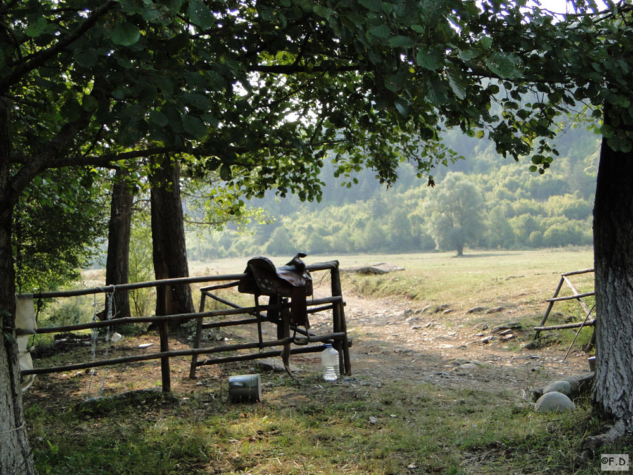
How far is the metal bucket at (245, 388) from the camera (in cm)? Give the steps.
Endpoints: (228, 388), (261, 388)
True size ~ 34.6 cm
Size in the image = 261 - 228 = 33 px
Focal length ~ 480 px
Distance = focal length * true size / size in the image = 480 * 34.6 / 33 = 503.3 cm
